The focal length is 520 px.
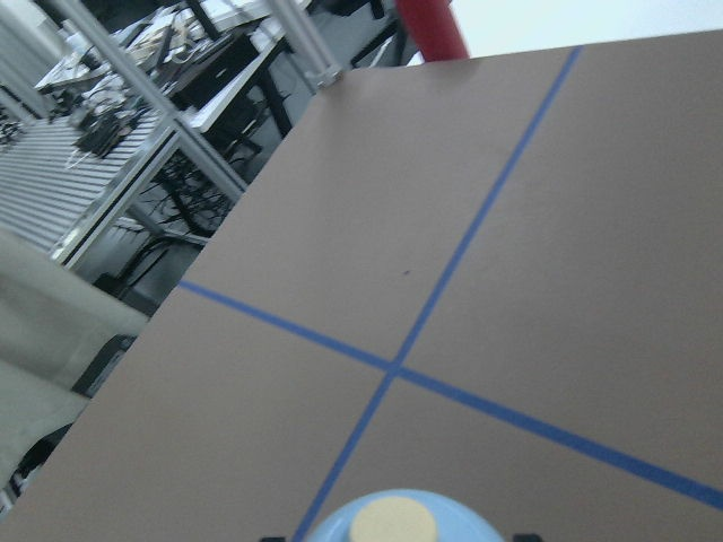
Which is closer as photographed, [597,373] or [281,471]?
[597,373]

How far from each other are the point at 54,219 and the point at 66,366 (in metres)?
0.347

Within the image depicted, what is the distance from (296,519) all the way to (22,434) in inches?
39.96

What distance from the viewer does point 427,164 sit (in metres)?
0.594

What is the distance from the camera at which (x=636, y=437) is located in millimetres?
330

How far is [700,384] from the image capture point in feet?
1.077

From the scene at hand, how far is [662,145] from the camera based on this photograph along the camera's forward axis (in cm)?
44.5

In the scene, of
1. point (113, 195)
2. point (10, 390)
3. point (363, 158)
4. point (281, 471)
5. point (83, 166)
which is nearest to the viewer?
point (281, 471)

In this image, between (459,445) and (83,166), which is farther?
(83,166)

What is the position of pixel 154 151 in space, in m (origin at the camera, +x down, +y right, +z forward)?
(-0.286, -0.489, 1.236)

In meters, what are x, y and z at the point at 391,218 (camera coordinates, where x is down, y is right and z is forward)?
(-0.060, 0.033, 0.573)

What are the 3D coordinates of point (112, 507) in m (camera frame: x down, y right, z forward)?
(0.245, -0.260, 0.545)

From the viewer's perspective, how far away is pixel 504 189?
511 millimetres

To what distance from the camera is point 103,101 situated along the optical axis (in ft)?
5.198

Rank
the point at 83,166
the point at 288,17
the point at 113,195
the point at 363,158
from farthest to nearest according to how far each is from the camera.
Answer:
the point at 83,166
the point at 113,195
the point at 288,17
the point at 363,158

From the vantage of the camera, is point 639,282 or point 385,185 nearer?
point 639,282

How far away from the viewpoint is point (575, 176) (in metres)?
0.475

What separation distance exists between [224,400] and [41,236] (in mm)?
929

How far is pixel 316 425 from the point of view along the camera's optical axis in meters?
0.468

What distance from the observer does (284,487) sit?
1.472ft

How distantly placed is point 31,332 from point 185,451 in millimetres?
803

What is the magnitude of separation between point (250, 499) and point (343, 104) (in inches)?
21.75

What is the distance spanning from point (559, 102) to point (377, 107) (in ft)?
0.853
